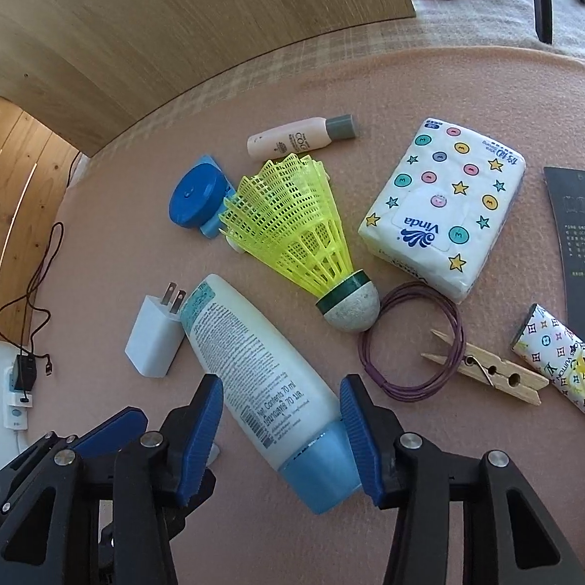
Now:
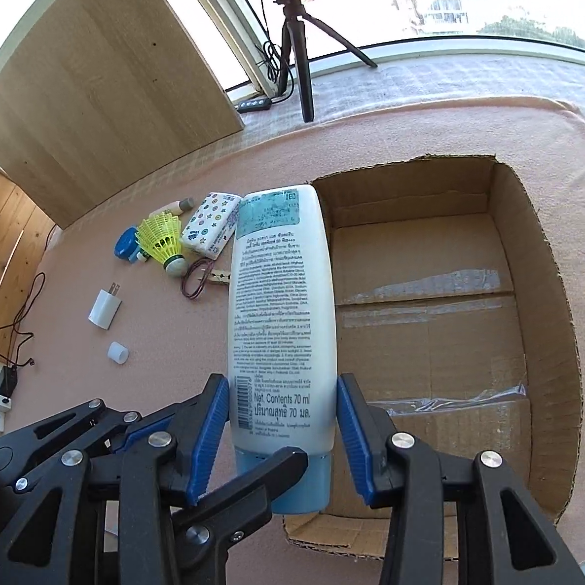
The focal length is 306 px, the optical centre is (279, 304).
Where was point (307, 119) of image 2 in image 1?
[544, 39]
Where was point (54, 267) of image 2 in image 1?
[75, 215]
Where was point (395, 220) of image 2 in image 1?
out of view
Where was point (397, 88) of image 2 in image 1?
out of view
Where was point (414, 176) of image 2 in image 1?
out of view
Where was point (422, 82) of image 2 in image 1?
out of view
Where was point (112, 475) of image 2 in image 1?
on the gripper
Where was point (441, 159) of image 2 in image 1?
out of view
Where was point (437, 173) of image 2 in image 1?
out of view
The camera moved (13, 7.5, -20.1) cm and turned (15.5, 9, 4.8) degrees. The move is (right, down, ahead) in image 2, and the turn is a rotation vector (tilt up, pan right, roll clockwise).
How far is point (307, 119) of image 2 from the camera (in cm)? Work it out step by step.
Same point in image 1: (544, 39)
Lens distortion: too large to triangulate
Depth ≈ 37.4 cm
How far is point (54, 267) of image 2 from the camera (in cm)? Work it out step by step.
Same point in image 1: (75, 215)
Lens distortion: too large to triangulate
Depth ≈ 56.1 cm
